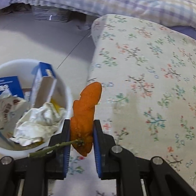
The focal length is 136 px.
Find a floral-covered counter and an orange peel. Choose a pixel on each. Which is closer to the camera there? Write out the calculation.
Floral-covered counter: at (164, 88), depth ≈ 23.5 cm
Orange peel: at (85, 111), depth ≈ 10.9 cm
Comparison: 10.9 < 23.5
Closer: orange peel
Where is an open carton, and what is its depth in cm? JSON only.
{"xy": [43, 86], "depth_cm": 20.6}
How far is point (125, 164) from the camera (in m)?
0.062
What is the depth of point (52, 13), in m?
0.818
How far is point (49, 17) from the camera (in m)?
0.845
